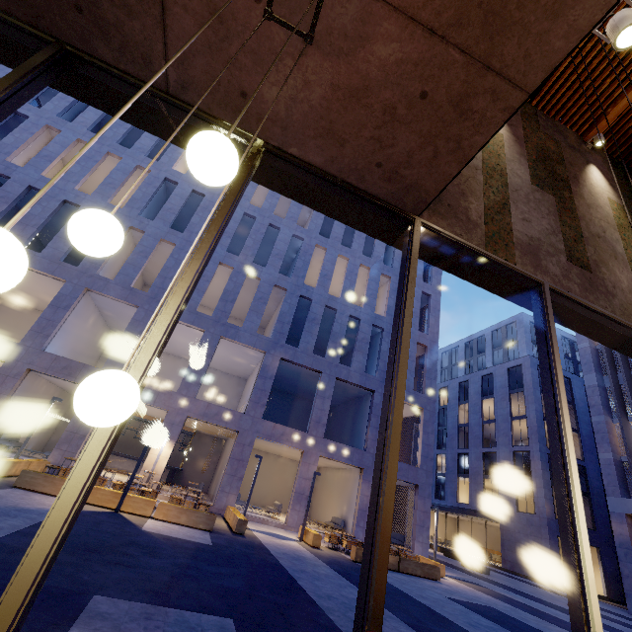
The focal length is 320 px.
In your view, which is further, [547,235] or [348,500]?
[348,500]

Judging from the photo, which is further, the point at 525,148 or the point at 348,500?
the point at 348,500

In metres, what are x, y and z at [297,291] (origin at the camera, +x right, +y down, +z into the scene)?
(-1.33, -1.76, 22.97)

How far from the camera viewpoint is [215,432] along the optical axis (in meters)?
20.9

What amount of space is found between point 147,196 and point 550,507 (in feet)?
138

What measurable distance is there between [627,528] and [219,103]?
3517cm

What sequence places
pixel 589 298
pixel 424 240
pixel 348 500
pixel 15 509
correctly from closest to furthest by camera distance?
pixel 424 240
pixel 589 298
pixel 15 509
pixel 348 500

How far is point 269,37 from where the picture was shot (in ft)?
8.59

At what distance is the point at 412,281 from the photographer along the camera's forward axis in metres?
3.34

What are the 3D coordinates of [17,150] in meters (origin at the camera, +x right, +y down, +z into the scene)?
(-18.95, -10.49, 20.05)

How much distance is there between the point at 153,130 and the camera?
3637mm

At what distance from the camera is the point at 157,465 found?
52.5ft

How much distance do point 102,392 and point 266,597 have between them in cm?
724

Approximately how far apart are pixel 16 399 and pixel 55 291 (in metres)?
7.00

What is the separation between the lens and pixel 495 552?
35.2 meters

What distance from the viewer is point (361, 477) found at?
1936cm

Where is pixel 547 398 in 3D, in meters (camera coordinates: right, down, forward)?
(2.59, 0.92, 3.54)

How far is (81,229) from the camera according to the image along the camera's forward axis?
1.23 meters

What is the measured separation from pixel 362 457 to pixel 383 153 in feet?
64.7

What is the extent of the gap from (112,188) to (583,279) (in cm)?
2545

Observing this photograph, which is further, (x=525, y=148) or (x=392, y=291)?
(x=392, y=291)

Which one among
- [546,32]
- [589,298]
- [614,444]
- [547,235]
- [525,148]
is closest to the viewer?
[546,32]

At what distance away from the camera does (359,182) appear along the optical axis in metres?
3.59
